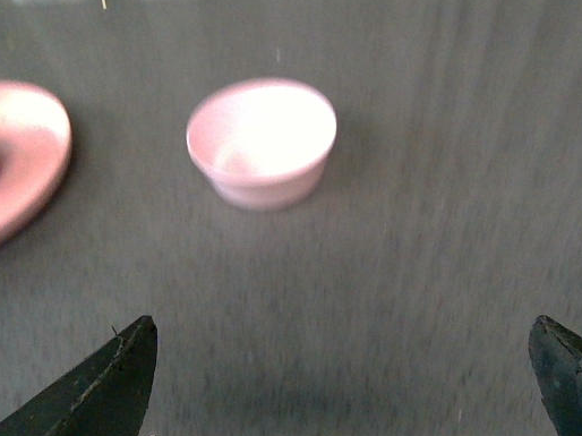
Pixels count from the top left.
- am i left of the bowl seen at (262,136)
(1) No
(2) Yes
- 1
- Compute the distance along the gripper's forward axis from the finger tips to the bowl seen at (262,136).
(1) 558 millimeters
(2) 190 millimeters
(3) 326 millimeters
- 3
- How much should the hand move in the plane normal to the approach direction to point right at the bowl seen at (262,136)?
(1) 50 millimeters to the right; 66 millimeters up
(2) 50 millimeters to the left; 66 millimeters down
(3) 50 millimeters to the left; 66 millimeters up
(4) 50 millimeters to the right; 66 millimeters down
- 2
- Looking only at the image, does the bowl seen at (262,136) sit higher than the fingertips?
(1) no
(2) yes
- 2
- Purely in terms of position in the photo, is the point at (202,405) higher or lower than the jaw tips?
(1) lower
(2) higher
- 1
